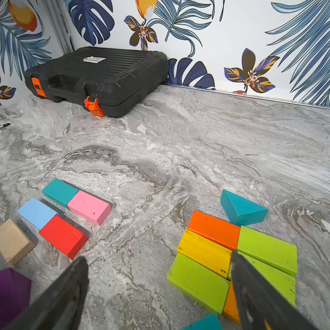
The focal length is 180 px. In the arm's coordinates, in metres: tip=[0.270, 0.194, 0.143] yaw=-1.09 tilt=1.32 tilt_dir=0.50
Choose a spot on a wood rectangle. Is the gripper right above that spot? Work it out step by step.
Wood rectangle: pixel (11, 241)
Going straight down, the gripper lands at: (171, 325)
Offset right in the picture: about -0.212 m
Offset up in the picture: about 0.079 m
Picture right, in the arm's axes = (cos(yaw), sin(yaw)) = (cos(-1.09), sin(-1.09)) = (0.462, -0.887)
Picture up, in the arm's axes = (-sin(yaw), cos(yaw)) = (0.887, 0.462)
Move = offset right * picture right + offset up * picture up = -0.212 * (0.462, -0.887) + 0.079 * (0.887, 0.462) = (-0.028, 0.225) m
Goal = tip + move = (0.270, 0.194) + (-0.028, 0.225) = (0.242, 0.419) m
Length of the move = sqrt((-0.028)^2 + 0.225^2) = 0.227 m
Lined up (within 0.02 m)? 0.227 >= 0.02, so no
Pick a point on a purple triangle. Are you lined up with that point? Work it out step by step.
Purple triangle: pixel (5, 294)
Going straight down, the gripper lands at: (171, 325)
Offset right in the picture: about -0.174 m
Offset up in the picture: about 0.020 m
Picture right, in the arm's axes = (cos(yaw), sin(yaw)) = (cos(-1.09), sin(-1.09)) = (0.462, -0.887)
Picture up, in the arm's axes = (-sin(yaw), cos(yaw)) = (0.887, 0.462)
Move = offset right * picture right + offset up * picture up = -0.174 * (0.462, -0.887) + 0.020 * (0.887, 0.462) = (-0.063, 0.164) m
Goal = tip + move = (0.270, 0.194) + (-0.063, 0.164) = (0.207, 0.358) m
Length of the move = sqrt((-0.063)^2 + 0.164^2) = 0.176 m
Lined up (within 0.02 m)? 0.176 >= 0.02, so no
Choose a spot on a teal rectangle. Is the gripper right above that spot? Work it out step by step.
Teal rectangle: pixel (59, 191)
Going straight down, the gripper lands at: (171, 325)
Offset right in the picture: about -0.174 m
Offset up in the picture: about 0.154 m
Picture right, in the arm's axes = (cos(yaw), sin(yaw)) = (cos(-1.09), sin(-1.09)) = (0.462, -0.887)
Picture up, in the arm's axes = (-sin(yaw), cos(yaw)) = (0.887, 0.462)
Move = offset right * picture right + offset up * picture up = -0.174 * (0.462, -0.887) + 0.154 * (0.887, 0.462) = (0.056, 0.225) m
Goal = tip + move = (0.270, 0.194) + (0.056, 0.225) = (0.326, 0.419) m
Length of the move = sqrt(0.056^2 + 0.225^2) = 0.232 m
Lined up (within 0.02 m)? 0.232 >= 0.02, so no
